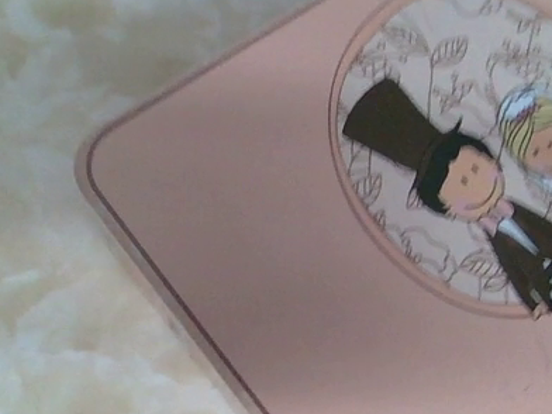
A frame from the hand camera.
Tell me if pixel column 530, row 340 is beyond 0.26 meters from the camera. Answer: Nope.
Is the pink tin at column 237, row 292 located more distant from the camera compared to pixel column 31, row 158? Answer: Nope.
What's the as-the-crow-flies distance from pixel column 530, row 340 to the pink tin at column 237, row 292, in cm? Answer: Around 9.2 centimeters.
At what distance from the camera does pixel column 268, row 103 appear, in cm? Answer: Around 17.5 centimeters.
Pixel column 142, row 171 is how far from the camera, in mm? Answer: Around 161 millimeters.
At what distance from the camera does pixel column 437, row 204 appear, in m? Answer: Around 0.177 meters.
